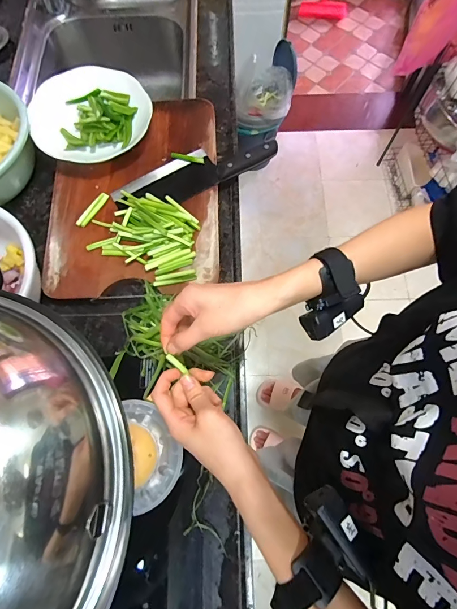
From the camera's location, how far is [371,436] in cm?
33.7

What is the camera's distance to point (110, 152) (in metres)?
0.601

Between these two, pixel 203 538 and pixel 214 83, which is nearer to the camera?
pixel 203 538

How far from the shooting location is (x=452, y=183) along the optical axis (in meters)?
1.197

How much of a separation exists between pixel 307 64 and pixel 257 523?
2201 mm

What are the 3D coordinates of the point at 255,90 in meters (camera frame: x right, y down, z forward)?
(0.106, -0.828, 1.308)

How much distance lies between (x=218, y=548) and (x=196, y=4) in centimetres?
104.2

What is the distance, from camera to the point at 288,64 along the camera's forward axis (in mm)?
1295

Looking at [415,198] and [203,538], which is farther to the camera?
[415,198]

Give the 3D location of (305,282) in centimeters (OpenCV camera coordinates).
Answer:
(7.5, -2.1, 32.7)

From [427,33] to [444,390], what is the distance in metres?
1.307

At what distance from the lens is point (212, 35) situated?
770 mm

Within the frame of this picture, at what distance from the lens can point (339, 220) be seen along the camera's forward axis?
4.896 ft

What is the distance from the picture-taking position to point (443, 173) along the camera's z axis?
1175mm

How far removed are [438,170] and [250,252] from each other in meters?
0.736

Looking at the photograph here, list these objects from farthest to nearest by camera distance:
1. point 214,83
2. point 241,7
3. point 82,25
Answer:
1. point 241,7
2. point 82,25
3. point 214,83

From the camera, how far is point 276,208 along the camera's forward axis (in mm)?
1487

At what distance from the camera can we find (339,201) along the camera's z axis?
1510 millimetres

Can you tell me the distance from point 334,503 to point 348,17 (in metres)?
2.596

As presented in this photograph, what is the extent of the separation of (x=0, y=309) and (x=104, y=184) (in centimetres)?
31.4

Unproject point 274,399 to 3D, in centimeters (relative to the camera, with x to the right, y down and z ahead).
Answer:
(16.1, 33.0, 117.9)

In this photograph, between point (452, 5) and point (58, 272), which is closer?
point (58, 272)

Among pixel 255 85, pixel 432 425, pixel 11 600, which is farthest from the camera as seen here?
pixel 255 85
